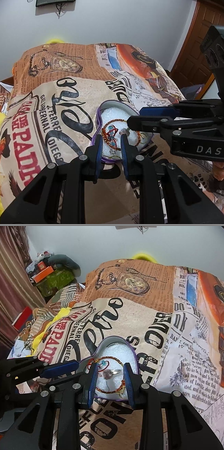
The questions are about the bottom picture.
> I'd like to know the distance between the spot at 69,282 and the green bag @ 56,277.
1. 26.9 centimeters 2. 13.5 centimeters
1.
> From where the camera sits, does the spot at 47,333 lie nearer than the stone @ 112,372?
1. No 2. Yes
1.
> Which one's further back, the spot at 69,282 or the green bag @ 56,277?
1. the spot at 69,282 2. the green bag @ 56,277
1.
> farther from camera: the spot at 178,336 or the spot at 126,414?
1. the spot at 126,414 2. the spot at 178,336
2.
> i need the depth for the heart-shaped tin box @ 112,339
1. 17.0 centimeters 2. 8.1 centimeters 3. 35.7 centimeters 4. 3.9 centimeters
1.
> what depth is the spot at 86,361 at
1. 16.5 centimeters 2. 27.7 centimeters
1.
